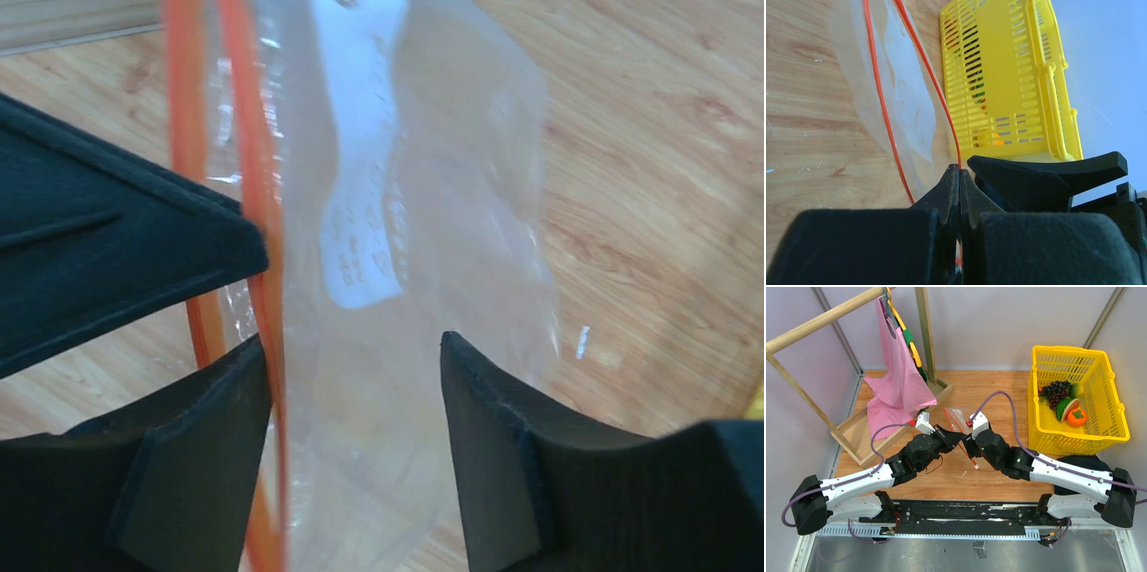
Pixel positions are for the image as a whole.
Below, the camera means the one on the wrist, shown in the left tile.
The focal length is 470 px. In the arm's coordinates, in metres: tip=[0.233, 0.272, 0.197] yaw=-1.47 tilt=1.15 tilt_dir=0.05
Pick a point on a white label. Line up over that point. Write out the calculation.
White label: at (364, 238)
Going straight down, the gripper lands at: (339, 381)
Error right in the image ≈ 0.016 m
Error up in the image ≈ 0.104 m
Image right, in the arm's axes = (cos(yaw), sin(yaw)) = (cos(-1.47), sin(-1.47)) = (0.101, -0.995)
Image up, in the arm's axes = (-sin(yaw), cos(yaw)) = (0.995, 0.101)
Move = error right * image right + error up * image up = 0.016 * (0.101, -0.995) + 0.104 * (0.995, 0.101) = (0.105, -0.005) m
Target = tip + move = (0.233, 0.272) + (0.105, -0.005) = (0.338, 0.267) m
Length of the move = sqrt(0.105^2 + (-0.005)^2) = 0.105 m
Lined up to begin with (within 0.02 m)? 0.105 >= 0.02, so no
